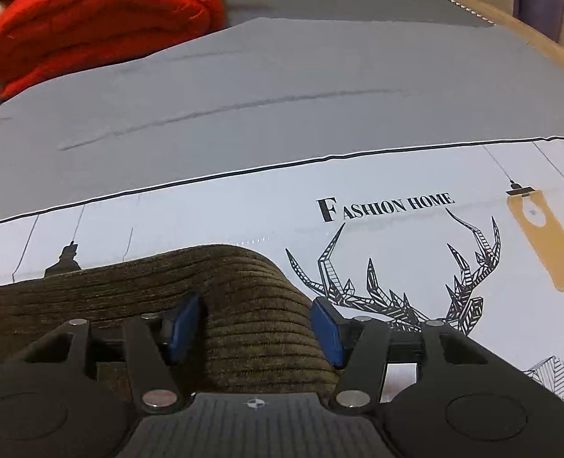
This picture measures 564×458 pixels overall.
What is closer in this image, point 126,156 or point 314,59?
point 126,156

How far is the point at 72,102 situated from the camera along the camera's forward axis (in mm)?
477

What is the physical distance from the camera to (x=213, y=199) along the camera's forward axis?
11.48 inches

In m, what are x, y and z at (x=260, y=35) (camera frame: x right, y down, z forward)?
(-0.036, -0.389, 0.577)

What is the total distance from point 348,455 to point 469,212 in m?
0.28

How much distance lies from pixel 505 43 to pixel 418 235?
758 millimetres

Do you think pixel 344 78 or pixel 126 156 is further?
pixel 344 78

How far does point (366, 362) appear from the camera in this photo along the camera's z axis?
73 millimetres

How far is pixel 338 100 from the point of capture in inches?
15.43

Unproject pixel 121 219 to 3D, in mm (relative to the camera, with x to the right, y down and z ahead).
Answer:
(-150, -9, 282)

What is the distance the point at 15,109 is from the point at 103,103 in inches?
12.72

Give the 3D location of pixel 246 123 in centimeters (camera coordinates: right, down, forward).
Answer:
(-4.1, -12.4, 37.0)

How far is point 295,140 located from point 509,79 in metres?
0.46

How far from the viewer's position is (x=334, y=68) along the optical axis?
0.46 metres

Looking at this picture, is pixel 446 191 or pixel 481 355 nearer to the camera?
pixel 481 355

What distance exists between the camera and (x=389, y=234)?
25.5cm

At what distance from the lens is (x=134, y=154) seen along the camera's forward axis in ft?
1.15

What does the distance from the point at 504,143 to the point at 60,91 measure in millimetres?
783

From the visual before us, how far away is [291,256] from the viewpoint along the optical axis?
24.8 cm

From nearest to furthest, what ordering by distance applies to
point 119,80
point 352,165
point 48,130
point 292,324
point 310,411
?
point 310,411 < point 292,324 < point 352,165 < point 48,130 < point 119,80

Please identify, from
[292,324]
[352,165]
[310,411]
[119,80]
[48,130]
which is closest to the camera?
[310,411]

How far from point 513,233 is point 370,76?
30.8 cm

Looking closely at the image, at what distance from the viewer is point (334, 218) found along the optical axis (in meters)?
0.27
